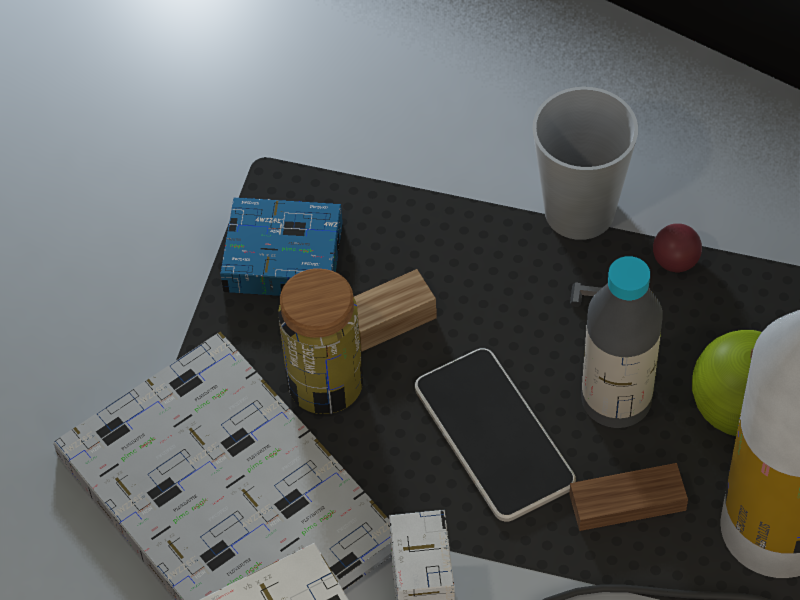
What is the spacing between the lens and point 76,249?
6.171 ft

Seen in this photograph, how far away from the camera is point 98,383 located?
1808mm

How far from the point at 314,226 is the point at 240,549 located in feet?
0.974

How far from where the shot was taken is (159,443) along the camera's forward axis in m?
1.749

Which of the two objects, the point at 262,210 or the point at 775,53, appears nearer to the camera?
the point at 262,210

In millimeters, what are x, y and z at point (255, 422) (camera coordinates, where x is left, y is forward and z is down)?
(112, 1757, 95)

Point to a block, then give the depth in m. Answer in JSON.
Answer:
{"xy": [394, 309], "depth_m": 1.804}

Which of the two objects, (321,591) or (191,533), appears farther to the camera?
(191,533)

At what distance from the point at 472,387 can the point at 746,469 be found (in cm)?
26.7

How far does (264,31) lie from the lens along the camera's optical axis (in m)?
2.006

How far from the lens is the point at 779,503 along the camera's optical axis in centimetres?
160.5

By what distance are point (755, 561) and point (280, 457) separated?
369 millimetres

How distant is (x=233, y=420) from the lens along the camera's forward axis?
1.759 metres

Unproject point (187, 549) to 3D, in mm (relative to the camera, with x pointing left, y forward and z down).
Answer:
(160, 1698, 187)

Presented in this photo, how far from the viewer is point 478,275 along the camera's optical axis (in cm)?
185.5

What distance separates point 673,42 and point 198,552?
2.102 ft

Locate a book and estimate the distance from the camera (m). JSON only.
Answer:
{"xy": [220, 478], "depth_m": 1.731}

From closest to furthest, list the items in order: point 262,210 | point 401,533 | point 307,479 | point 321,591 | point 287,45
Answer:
point 321,591
point 401,533
point 307,479
point 262,210
point 287,45

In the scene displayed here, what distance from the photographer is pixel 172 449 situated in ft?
5.729
